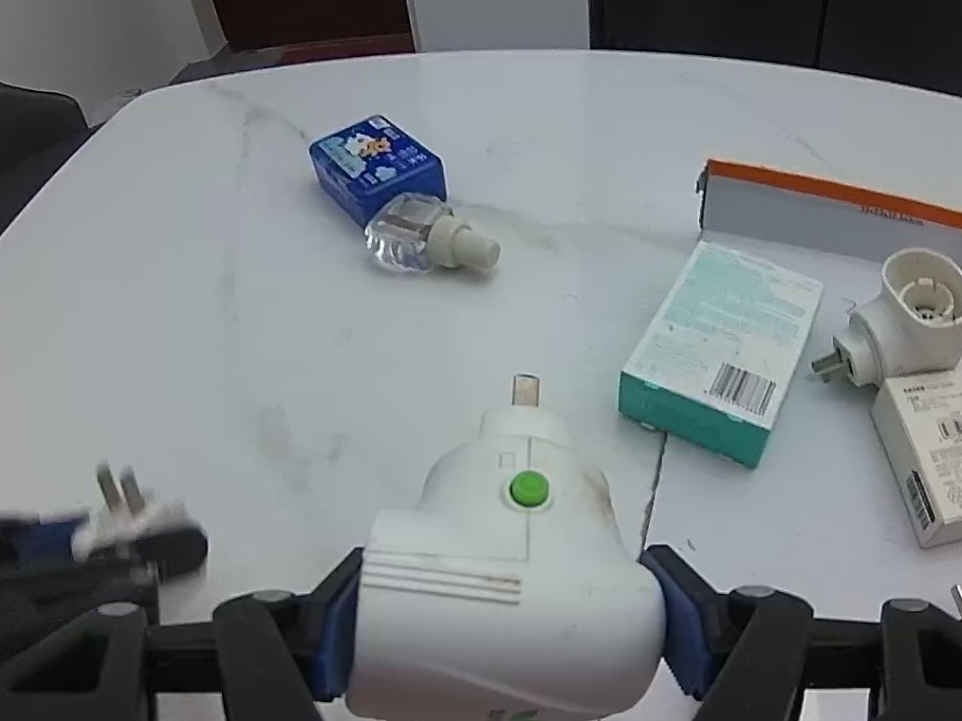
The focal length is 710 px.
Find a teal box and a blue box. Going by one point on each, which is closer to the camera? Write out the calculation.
Teal box: pixel (722, 354), depth ≈ 29.8 cm
Blue box: pixel (378, 164), depth ≈ 41.1 cm
Depths: 29.8 < 41.1
Closer: teal box
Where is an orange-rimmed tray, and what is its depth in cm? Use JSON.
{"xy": [883, 212], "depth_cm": 34.4}
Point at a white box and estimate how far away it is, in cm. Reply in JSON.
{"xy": [954, 453], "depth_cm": 26.0}
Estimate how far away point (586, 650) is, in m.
0.101
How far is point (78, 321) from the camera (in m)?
0.403
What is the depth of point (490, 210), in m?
0.425
